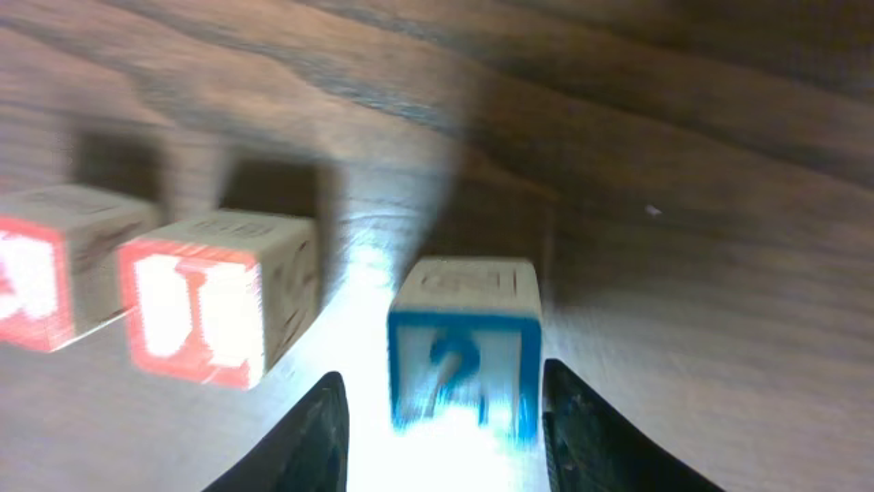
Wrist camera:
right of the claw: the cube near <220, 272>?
No
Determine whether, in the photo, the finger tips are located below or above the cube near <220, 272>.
The finger tips appear below the cube near <220, 272> in the photo.
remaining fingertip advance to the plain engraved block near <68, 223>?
The plain engraved block near <68, 223> is 1.7 centimetres ahead.
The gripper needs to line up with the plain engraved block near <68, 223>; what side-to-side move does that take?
7.9 centimetres left.
